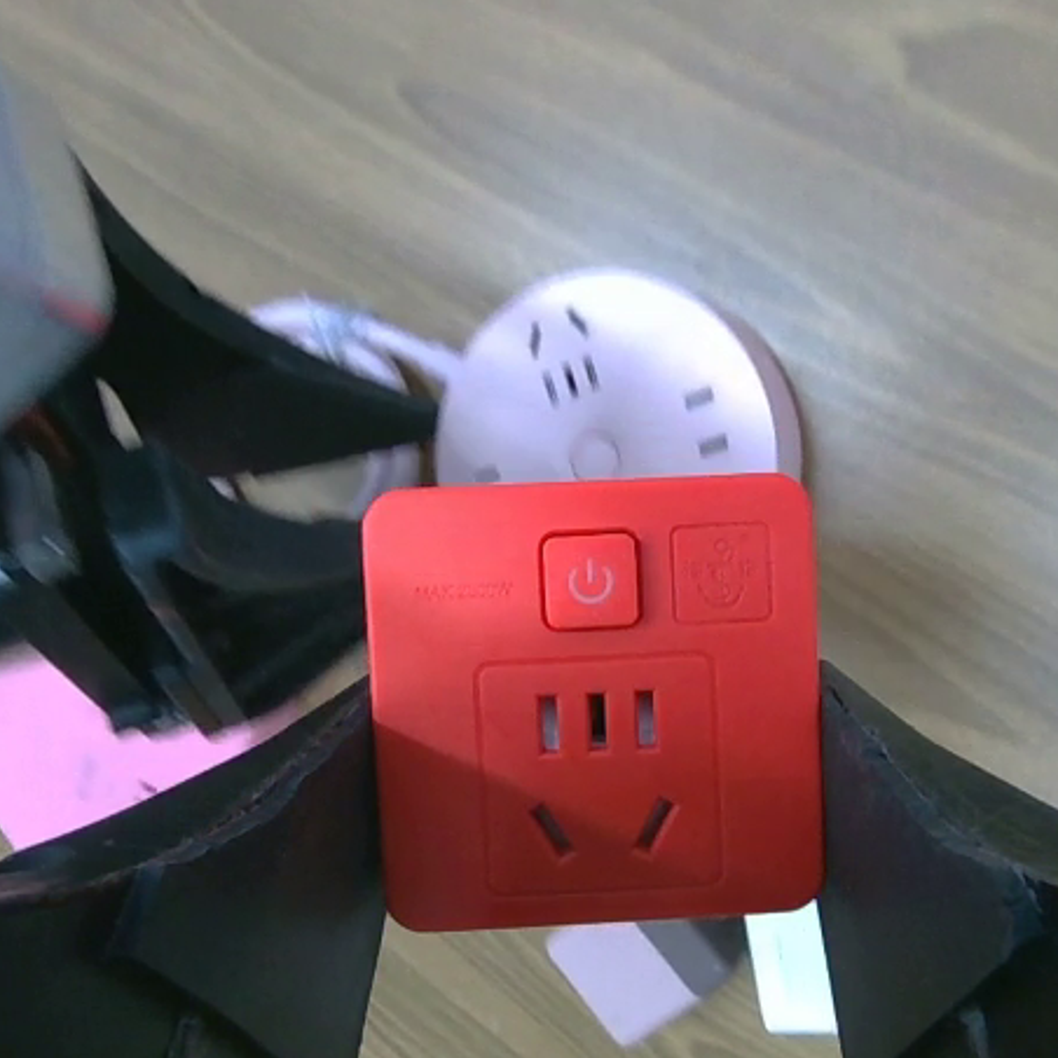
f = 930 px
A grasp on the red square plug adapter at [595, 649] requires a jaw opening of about 5.8 cm.
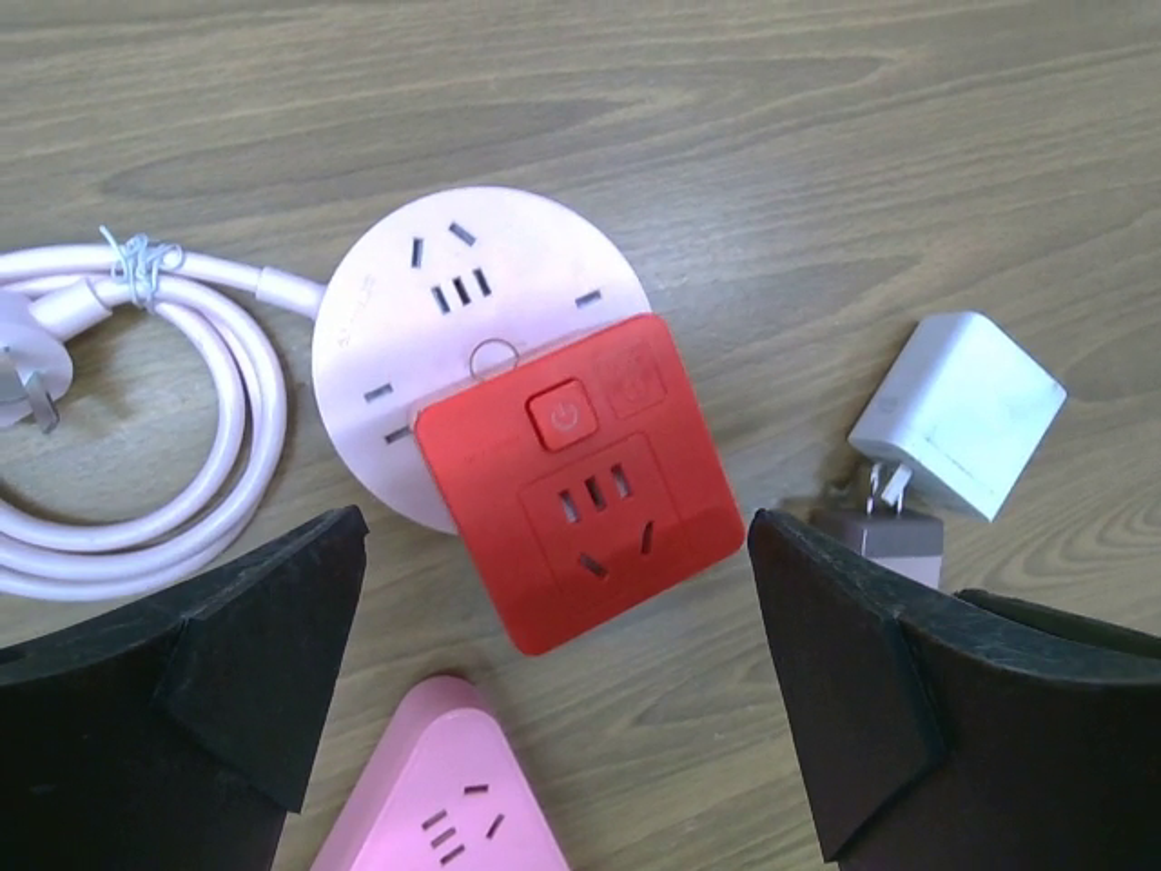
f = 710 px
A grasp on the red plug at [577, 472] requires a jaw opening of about 5.8 cm.
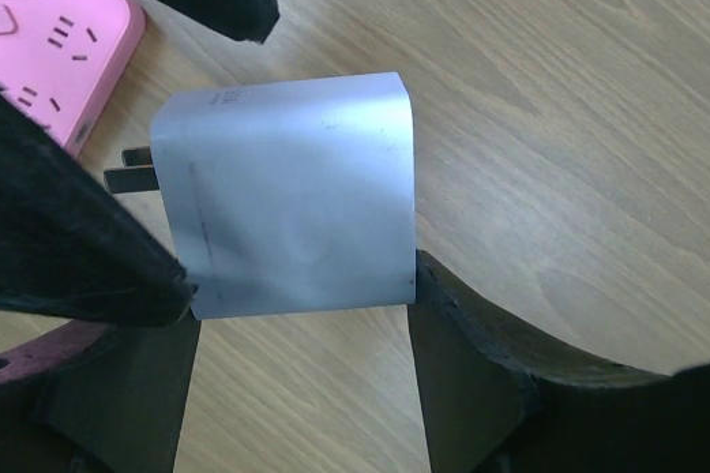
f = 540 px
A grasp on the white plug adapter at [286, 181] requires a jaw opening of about 5.5 cm.
